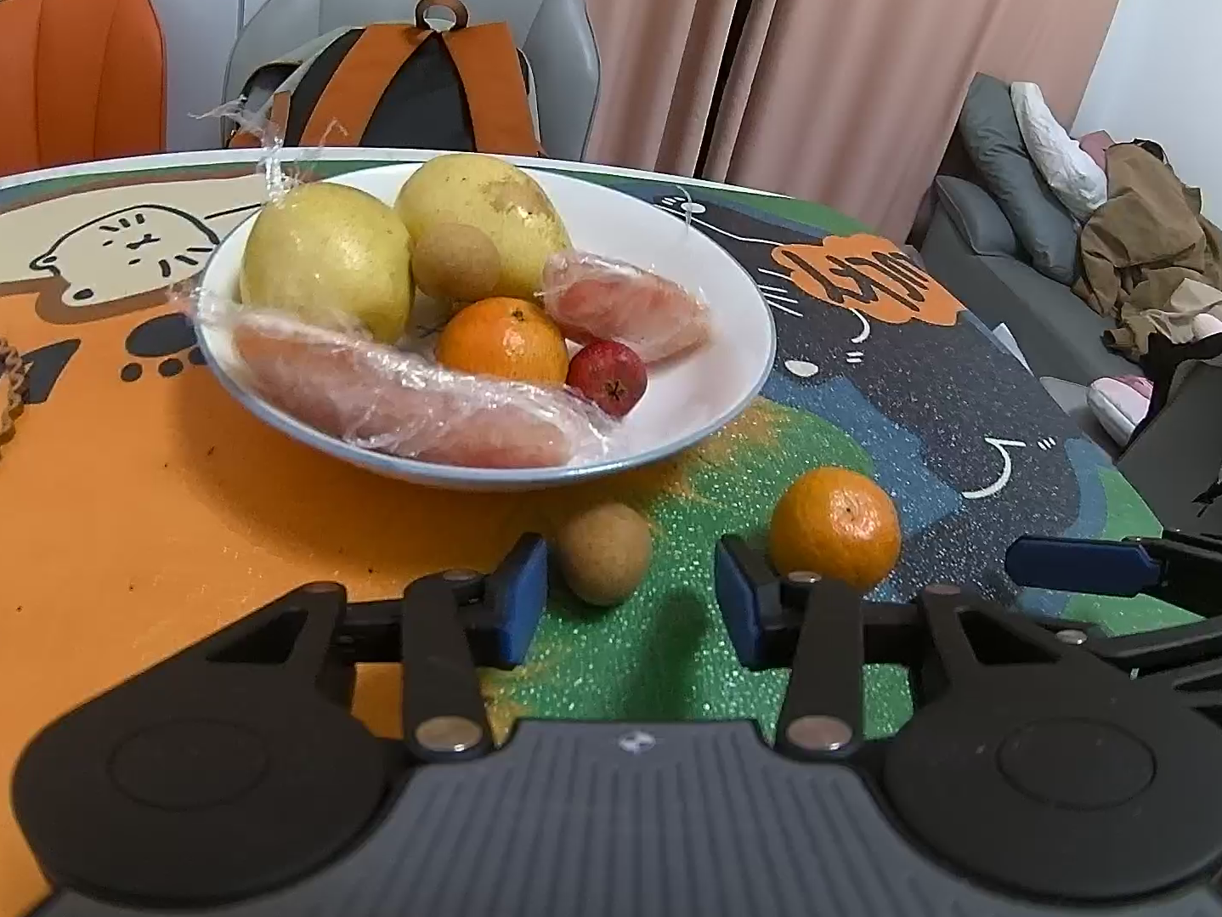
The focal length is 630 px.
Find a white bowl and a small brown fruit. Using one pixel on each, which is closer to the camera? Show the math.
White bowl: pixel (726, 308), depth ≈ 24.0 cm
Small brown fruit: pixel (605, 552), depth ≈ 15.3 cm
Compare the depths: 15.3 < 24.0
Closer to the camera: small brown fruit
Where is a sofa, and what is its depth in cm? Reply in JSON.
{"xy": [1066, 232], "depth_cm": 158.6}
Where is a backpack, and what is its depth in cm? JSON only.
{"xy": [421, 79], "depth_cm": 59.4}
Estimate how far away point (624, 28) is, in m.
1.311
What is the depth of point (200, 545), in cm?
14.4
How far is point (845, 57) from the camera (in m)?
1.449
